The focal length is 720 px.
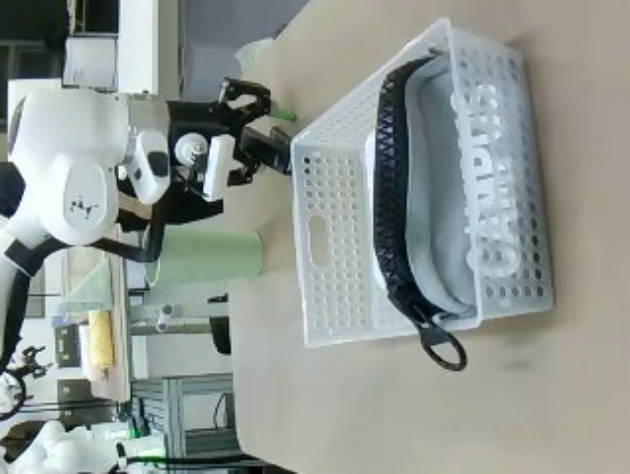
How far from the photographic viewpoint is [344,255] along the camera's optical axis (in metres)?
0.754

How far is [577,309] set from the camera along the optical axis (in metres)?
0.512

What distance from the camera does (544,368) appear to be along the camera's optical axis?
56.0cm

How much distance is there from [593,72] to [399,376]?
0.445 meters

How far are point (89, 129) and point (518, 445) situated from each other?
528mm

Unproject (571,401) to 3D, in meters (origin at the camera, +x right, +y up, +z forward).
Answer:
(0.202, -0.124, 0.528)

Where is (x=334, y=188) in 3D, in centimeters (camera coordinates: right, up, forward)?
(2.1, 5.2, 76.9)

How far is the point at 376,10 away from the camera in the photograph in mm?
792

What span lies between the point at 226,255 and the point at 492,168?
578 mm

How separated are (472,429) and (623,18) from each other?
411 millimetres

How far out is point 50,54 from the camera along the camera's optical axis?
435.0 cm

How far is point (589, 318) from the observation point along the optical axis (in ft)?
1.643

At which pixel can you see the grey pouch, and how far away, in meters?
[435,180], 0.508 meters

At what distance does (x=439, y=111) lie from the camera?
1.653 feet

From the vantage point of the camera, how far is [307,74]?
1.024 metres
